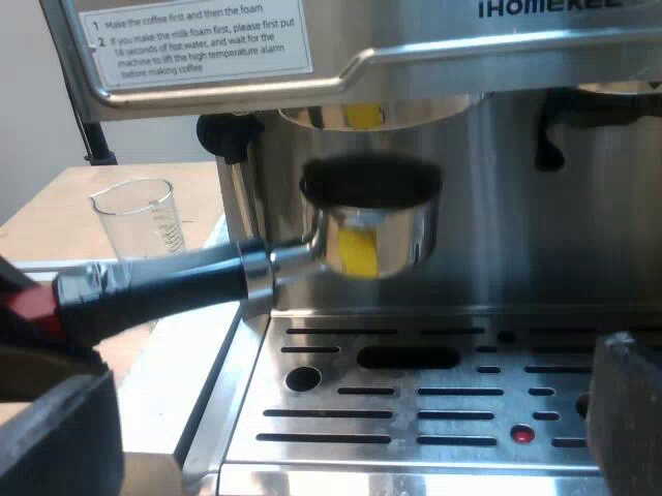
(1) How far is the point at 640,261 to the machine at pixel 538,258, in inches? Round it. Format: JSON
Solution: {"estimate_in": 2}
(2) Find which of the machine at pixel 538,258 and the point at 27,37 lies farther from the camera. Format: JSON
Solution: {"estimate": "point at 27,37"}
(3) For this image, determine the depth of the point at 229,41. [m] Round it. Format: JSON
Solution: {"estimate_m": 0.19}
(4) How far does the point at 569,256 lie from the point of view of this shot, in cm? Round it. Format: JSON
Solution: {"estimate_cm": 35}
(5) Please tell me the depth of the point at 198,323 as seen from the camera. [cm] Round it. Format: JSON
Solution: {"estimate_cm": 40}
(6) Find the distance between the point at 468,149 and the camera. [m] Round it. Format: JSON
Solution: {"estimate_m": 0.32}
